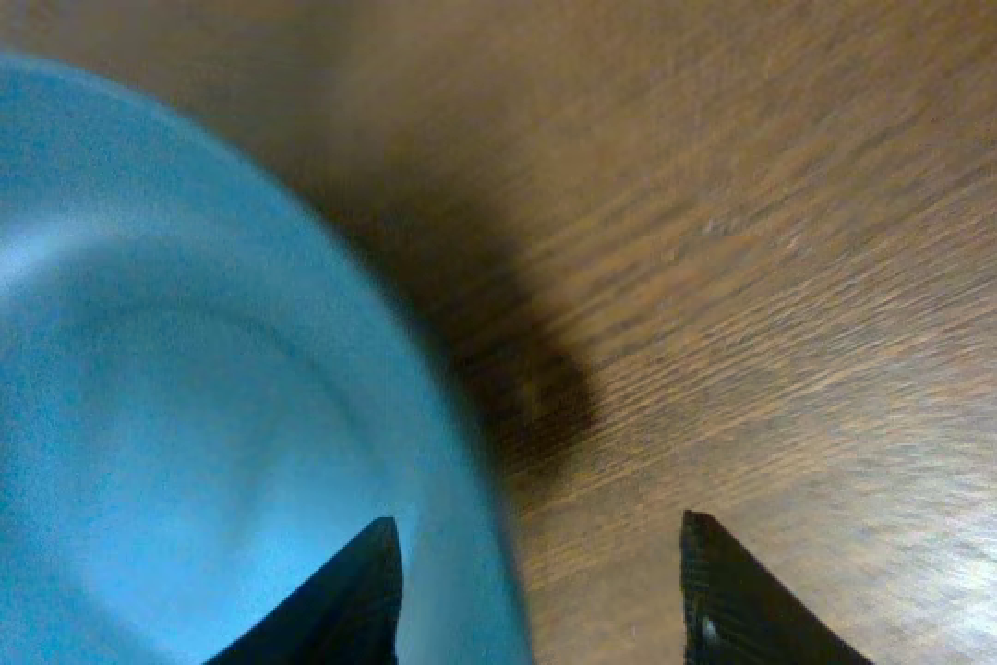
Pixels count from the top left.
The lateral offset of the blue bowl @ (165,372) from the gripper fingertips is 90 millimeters to the left.
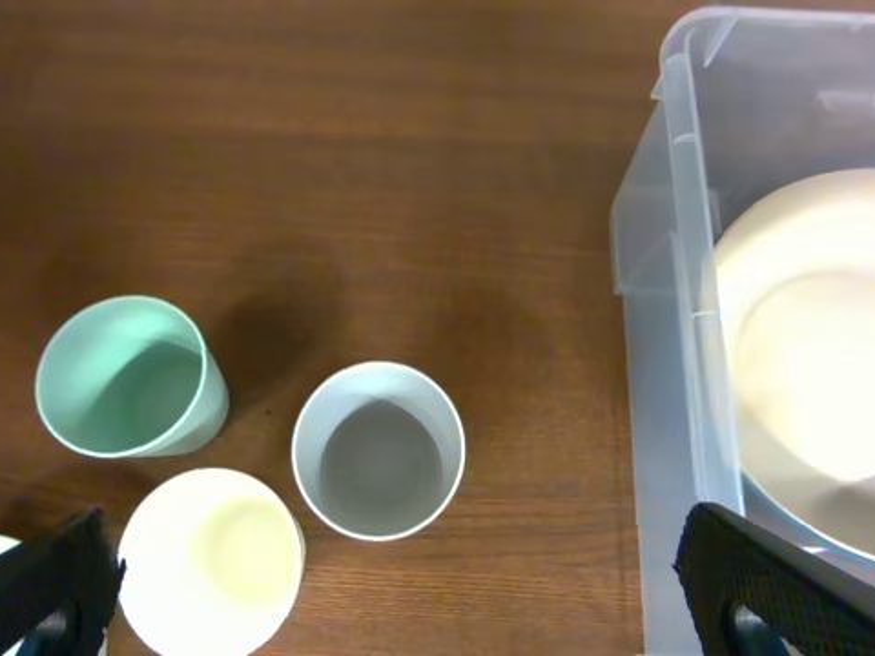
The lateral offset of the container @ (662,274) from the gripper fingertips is 120 millimeters to the right.
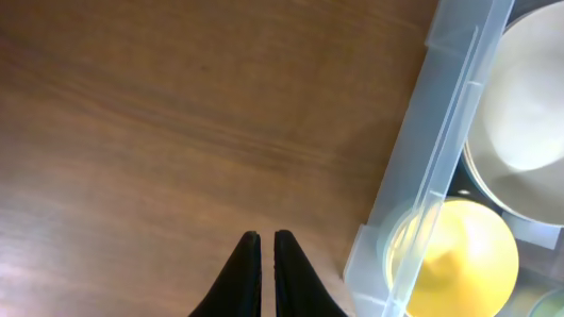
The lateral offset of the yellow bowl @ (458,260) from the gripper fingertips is 186 millimeters to the right.
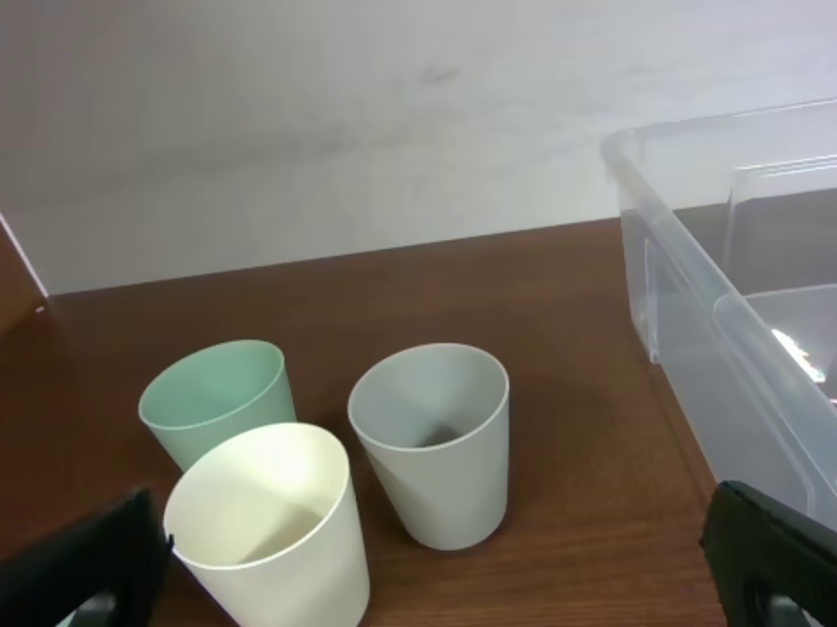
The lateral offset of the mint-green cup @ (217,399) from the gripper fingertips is 136 millimeters to the left.
